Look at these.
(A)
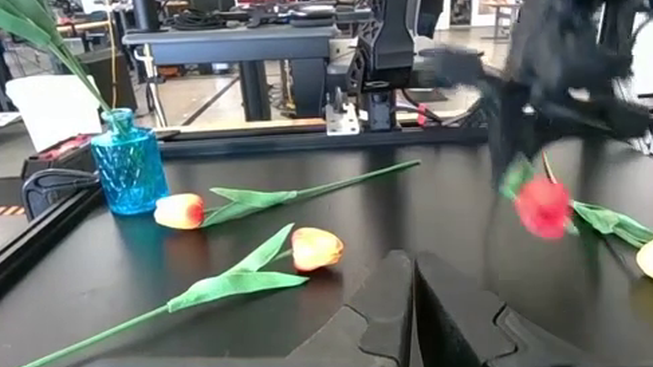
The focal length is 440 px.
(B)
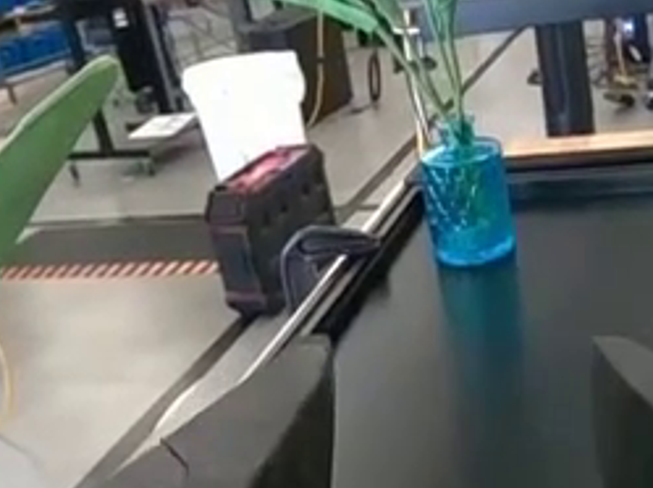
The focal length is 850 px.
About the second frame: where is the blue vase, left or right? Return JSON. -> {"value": "right"}
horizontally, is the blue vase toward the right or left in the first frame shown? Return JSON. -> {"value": "left"}
